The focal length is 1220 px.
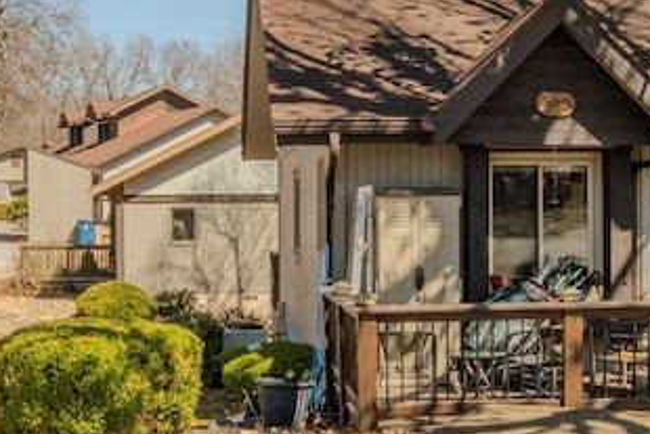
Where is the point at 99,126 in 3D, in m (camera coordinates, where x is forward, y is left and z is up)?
(50.69, 9.26, 3.72)

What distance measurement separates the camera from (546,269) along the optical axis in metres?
12.6

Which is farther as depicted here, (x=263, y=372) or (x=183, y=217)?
(x=183, y=217)

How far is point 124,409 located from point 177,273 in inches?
783

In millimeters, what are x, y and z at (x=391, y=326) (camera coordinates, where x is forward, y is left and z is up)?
(11776, -641, -1053)

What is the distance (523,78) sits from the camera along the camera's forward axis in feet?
39.4

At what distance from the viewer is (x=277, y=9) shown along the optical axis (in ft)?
46.4

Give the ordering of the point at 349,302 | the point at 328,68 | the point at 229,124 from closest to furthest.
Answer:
the point at 349,302
the point at 328,68
the point at 229,124

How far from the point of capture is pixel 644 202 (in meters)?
13.4

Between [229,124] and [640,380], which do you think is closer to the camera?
[640,380]

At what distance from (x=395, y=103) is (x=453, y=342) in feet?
7.96

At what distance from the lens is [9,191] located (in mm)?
78330

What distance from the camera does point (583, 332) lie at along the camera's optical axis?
11155mm

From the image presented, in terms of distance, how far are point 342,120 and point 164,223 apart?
18.2 m

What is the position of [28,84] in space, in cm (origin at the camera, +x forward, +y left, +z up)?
(1617, 388, 173)

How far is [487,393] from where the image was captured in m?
11.1

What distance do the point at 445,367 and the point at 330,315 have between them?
1240mm

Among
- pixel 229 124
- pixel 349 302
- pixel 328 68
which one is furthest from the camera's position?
pixel 229 124

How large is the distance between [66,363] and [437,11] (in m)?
6.97

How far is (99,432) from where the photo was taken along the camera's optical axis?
9.59 m

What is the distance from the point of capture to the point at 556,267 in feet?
41.4

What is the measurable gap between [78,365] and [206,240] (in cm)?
2019

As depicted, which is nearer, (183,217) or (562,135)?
(562,135)
